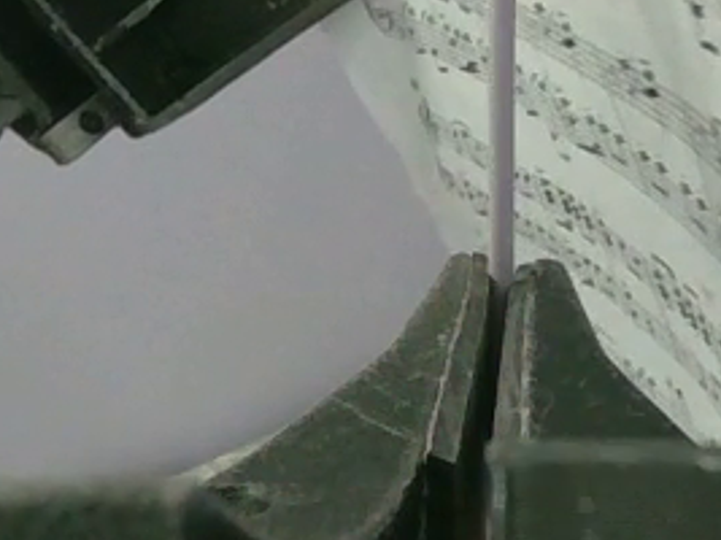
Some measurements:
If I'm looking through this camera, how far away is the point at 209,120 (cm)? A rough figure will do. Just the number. 88
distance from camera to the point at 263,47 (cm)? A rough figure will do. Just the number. 26
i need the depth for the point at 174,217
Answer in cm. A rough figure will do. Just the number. 92
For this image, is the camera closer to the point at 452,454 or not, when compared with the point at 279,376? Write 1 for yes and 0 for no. 1
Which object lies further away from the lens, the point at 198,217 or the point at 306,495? point at 198,217
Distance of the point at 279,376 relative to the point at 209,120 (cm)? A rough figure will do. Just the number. 24
